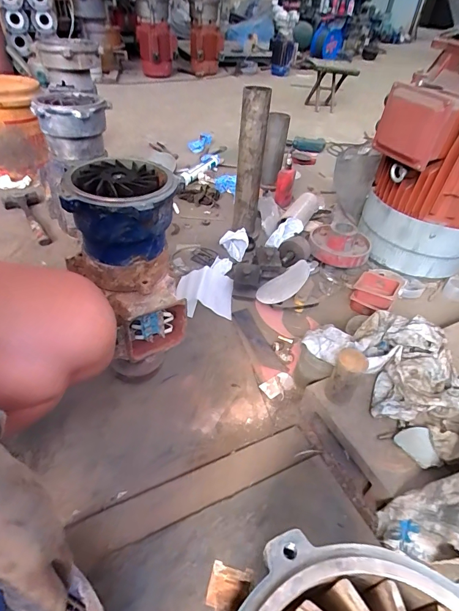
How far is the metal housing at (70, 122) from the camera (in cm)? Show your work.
Edges: (30, 108), (110, 108)
True size ≈ 18.9 cm
Size in pixels = 110 − 30 = 80 px
Focal length ≈ 370 px
Depth = focal length × true size ÷ size in pixels = 370 × 18.9 ÷ 80 = 87.4 cm
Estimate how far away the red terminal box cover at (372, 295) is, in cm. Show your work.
Edges: (352, 289), (400, 289)
True size ≈ 13.0 cm
Size in pixels = 400 − 352 = 48 px
Depth = focal length × true size ÷ size in pixels = 370 × 13.0 ÷ 48 = 100.2 cm
